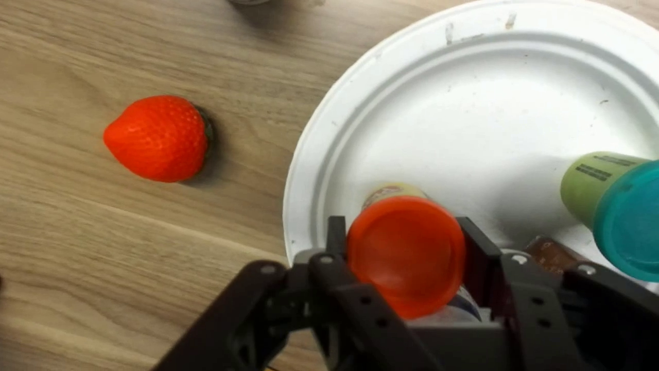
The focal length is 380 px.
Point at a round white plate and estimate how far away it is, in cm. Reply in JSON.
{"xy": [508, 86], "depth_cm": 18.8}
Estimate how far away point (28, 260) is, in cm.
25.2
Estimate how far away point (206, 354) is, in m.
0.08
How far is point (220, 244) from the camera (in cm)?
23.3
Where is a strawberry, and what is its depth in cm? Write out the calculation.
Pixel: (156, 138)
Edges: (131, 170), (194, 107)
Size in the image = sqrt((194 - 131)^2 + (170 - 107)^2) = 89 px
Physical size ≈ 4.3 cm
Depth = focal length * physical size / size in the image = 380 * 4.3 / 89 = 18.4 cm
